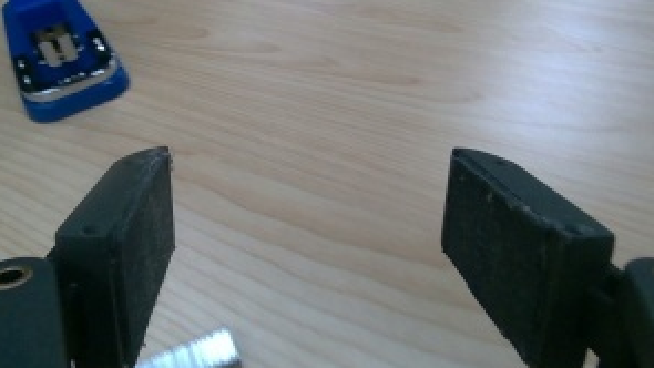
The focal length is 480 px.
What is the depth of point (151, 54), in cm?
29.8
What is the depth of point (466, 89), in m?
0.256
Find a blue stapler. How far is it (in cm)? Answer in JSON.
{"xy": [67, 67], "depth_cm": 26.4}
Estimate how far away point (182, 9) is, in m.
0.332
